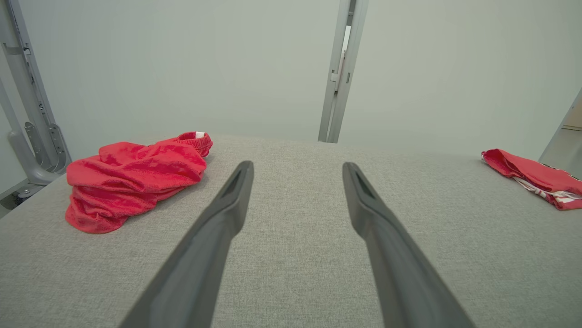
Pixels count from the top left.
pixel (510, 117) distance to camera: 0.83 m.
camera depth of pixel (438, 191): 0.37 m.
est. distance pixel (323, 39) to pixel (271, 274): 0.70 m.
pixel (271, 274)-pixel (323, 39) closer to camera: Pixel (271, 274).
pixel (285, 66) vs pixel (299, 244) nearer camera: Pixel (299, 244).
